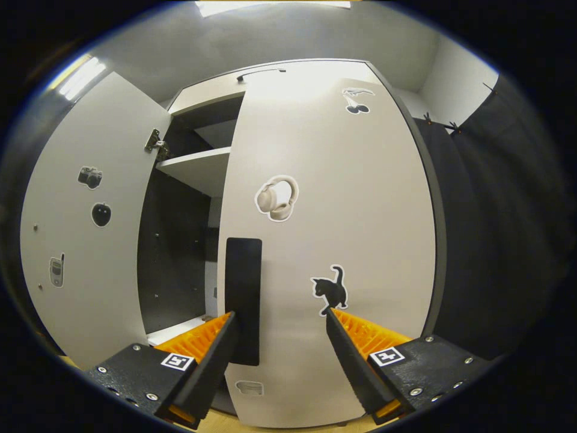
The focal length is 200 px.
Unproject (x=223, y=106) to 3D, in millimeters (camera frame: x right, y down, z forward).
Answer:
(-144, -292, 358)

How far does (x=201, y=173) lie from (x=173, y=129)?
0.161 m

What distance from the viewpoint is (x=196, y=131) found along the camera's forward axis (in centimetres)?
45.6

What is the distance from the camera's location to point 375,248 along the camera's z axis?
0.193 m

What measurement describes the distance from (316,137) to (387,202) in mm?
132

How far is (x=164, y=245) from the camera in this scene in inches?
14.97

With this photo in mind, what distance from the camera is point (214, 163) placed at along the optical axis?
362 millimetres

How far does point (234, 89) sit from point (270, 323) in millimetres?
488

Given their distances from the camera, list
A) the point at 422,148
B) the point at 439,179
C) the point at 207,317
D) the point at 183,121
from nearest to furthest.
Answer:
the point at 422,148 → the point at 183,121 → the point at 207,317 → the point at 439,179

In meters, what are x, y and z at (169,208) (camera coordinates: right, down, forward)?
(-0.285, -0.022, 0.400)

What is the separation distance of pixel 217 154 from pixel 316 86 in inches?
9.24

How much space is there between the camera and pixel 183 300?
42.3 centimetres

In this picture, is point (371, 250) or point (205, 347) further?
point (371, 250)

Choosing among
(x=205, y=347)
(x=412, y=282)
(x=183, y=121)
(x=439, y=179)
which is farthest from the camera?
(x=439, y=179)

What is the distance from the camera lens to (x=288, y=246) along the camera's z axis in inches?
8.23

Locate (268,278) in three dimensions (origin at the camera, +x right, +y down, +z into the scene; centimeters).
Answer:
(-2.1, 7.9, 20.3)

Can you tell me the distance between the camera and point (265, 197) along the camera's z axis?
0.748ft

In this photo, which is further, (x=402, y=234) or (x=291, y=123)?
(x=291, y=123)

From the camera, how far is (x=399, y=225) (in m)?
0.193

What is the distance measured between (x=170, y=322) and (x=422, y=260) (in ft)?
1.806

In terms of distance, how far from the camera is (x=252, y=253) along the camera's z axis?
0.599 feet

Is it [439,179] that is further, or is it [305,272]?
[439,179]

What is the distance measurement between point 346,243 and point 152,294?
415 mm
